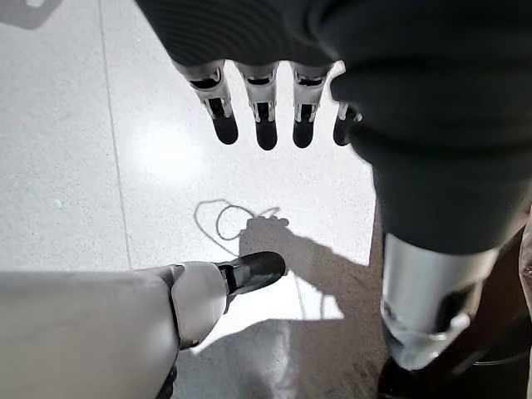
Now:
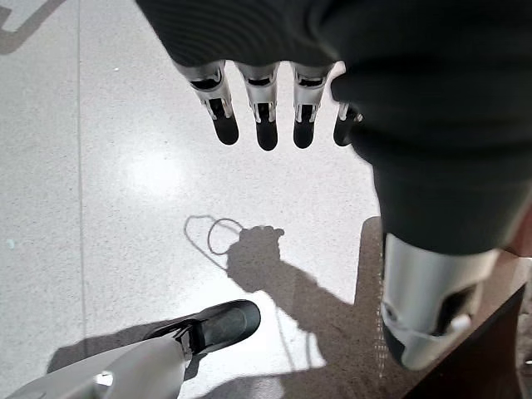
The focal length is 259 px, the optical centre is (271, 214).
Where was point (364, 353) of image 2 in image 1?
[379, 296]
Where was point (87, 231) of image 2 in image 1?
[126, 192]
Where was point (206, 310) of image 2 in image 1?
[237, 259]
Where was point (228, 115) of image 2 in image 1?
on the gripper
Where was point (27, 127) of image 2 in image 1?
[61, 98]
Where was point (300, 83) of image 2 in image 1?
on the gripper
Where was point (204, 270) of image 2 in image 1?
[232, 225]
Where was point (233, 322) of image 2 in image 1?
[261, 269]
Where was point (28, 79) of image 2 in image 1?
[57, 52]
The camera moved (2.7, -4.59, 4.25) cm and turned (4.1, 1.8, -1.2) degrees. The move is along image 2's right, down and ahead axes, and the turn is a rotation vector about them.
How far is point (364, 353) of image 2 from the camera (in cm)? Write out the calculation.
Same point in image 1: (379, 296)
Lens distortion: small
Corrected for the turn = (379, 296) rotated by (-4.1, -1.8, 1.2) degrees = (370, 318)
Parallax in y = 318 - 353 = -35 px
Pixels from centre = 318 - 214 = 104 px
Depth = (focal length · move down - pixels from centre · move ahead) / parallax = (259 · (-4.59) - 104 · 4.25) / (-35) = (-1188.81 - 442) / (-35) = -1630.81 / (-35) = 46.6 cm
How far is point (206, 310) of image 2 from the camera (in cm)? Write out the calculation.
Same point in image 1: (237, 259)
Lens distortion: small
Corrected for the turn = (237, 259) rotated by (-4.1, -1.8, 1.2) degrees = (227, 278)
Parallax in y = 278 - 310 = -32 px
Pixels from centre = 278 - 214 = 64 px
Depth = (focal length · move down - pixels from centre · move ahead) / parallax = (259 · (-4.59) - 64 · 4.25) / (-32) = (-1188.81 - 272) / (-32) = -1460.81 / (-32) = 45.7 cm
